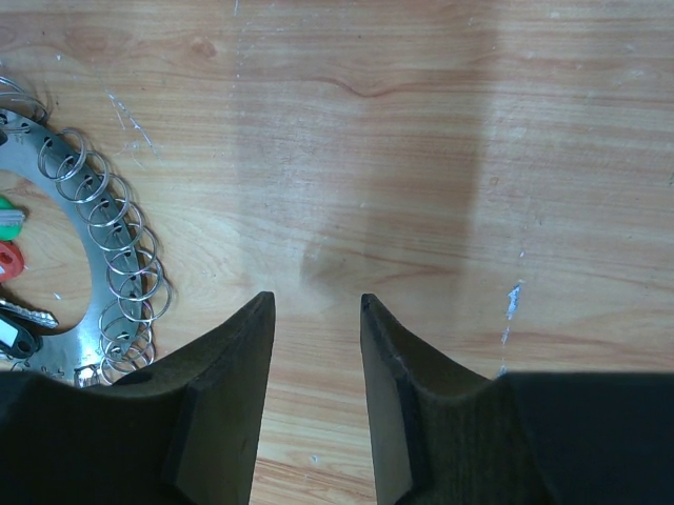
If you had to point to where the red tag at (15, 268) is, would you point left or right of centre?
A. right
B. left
B.
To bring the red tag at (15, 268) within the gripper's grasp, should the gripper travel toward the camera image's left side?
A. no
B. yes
B.
